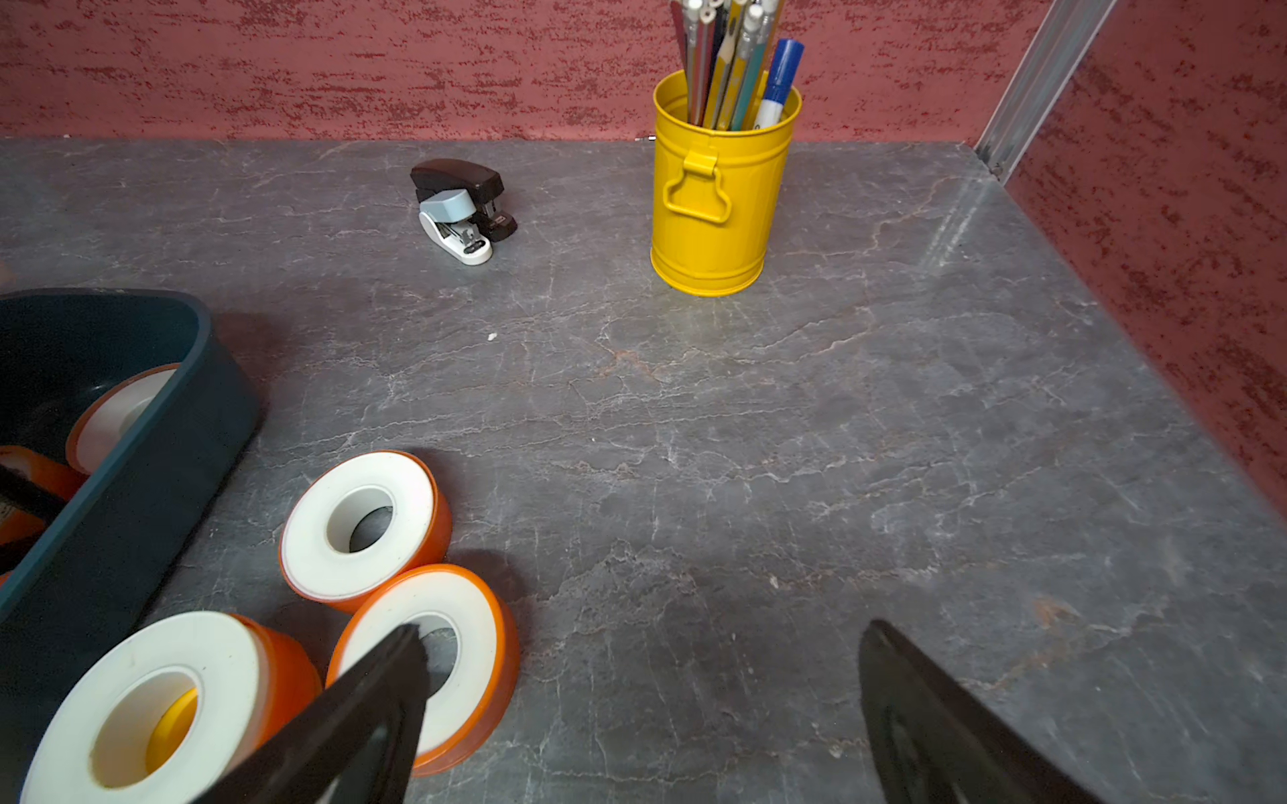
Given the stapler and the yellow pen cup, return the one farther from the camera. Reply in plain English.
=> The stapler is the farther one.
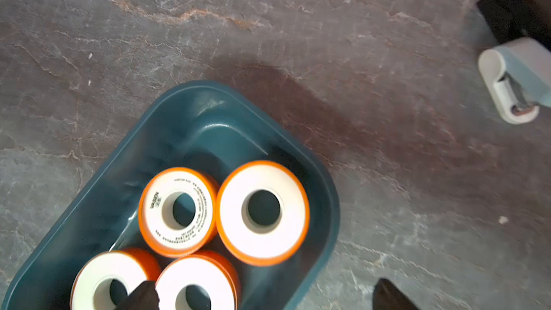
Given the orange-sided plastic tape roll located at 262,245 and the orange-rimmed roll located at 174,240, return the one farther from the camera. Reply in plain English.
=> The orange-rimmed roll is the farther one.
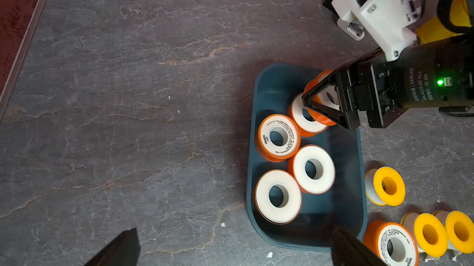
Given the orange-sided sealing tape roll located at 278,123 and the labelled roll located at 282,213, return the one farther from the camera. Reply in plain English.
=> The orange-sided sealing tape roll is the farther one.
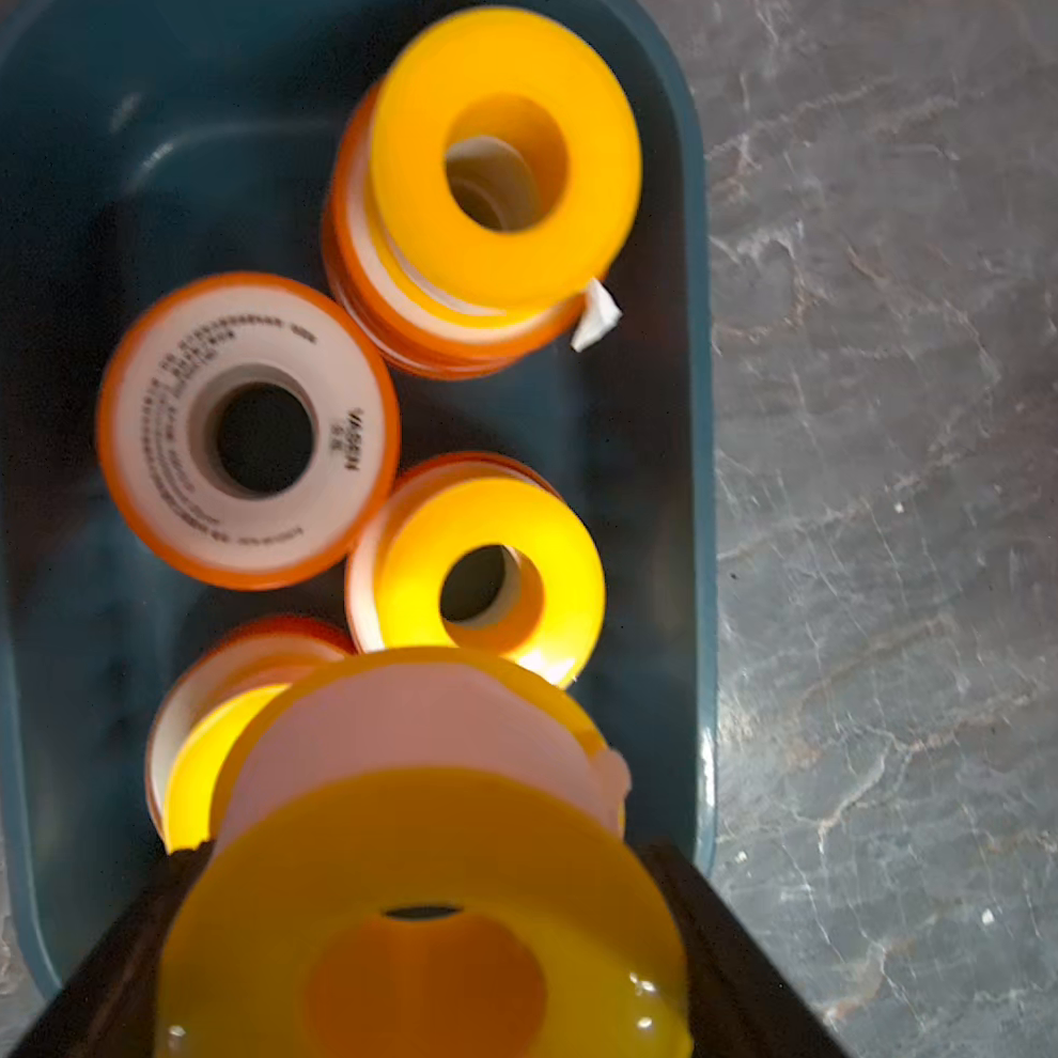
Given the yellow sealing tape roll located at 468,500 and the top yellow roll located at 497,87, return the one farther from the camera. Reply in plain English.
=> The yellow sealing tape roll is the farther one.
